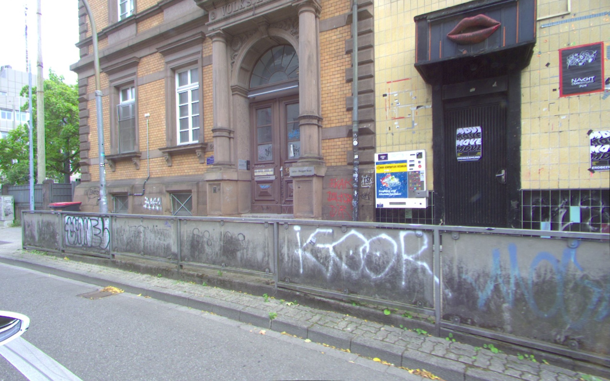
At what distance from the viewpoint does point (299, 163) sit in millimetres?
6826

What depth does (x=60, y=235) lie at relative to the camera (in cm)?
733

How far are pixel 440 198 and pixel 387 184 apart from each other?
1057 millimetres

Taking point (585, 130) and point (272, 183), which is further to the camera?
point (272, 183)

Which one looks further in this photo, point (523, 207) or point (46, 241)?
point (46, 241)

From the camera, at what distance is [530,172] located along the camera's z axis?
527 cm

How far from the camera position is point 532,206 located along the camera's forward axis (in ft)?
16.9

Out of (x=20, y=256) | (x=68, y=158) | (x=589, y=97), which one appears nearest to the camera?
(x=589, y=97)

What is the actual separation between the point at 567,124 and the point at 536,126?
419 millimetres

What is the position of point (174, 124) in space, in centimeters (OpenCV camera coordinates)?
(-405, -213, 968)

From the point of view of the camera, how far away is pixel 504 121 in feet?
18.2

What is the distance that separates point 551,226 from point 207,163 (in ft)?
25.9

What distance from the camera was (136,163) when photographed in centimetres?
1034

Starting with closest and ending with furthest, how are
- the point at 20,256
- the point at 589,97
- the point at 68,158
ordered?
the point at 589,97 < the point at 20,256 < the point at 68,158

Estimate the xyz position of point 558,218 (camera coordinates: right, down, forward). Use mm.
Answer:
(4037, 345, 4986)

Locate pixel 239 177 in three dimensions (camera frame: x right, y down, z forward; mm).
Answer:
(-1768, -472, 8322)

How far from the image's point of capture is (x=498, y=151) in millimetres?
5638

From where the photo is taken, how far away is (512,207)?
5403 millimetres

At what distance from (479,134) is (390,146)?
162 centimetres

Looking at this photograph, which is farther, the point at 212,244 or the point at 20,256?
the point at 20,256

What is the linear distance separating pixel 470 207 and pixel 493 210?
0.38 meters

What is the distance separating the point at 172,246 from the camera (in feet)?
17.7

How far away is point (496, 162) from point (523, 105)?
0.99 meters
